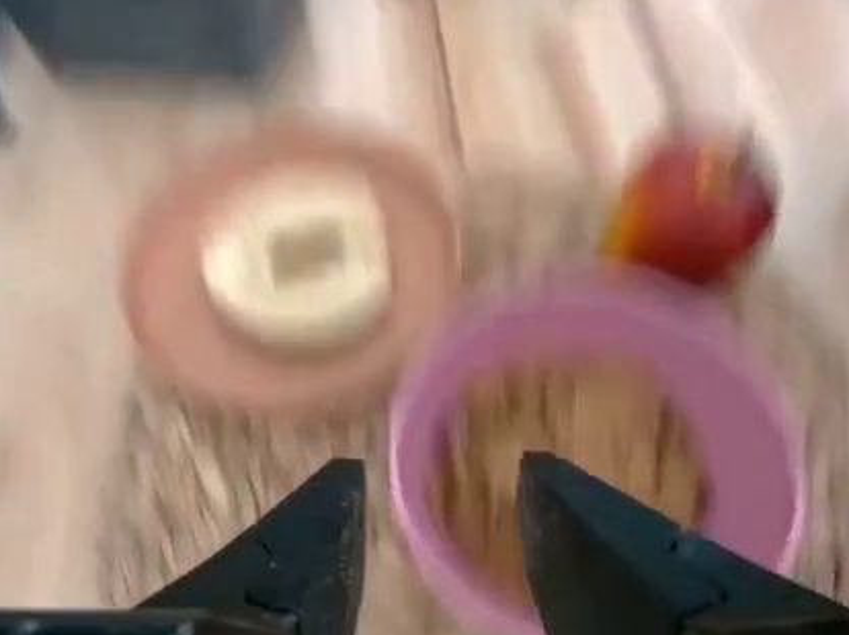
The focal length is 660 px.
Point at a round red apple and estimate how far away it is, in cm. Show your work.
Pixel: (694, 218)
Endpoints: (625, 184), (770, 228)
Apparent size = √((770 - 625)² + (228 - 184)²) = 152 px
Actual size ≈ 6.5 cm
Depth = focal length × actual size / apparent size = 660 × 6.5 / 152 = 28.2 cm
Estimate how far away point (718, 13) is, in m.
0.456
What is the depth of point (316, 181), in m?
0.376
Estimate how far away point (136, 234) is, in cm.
38.1
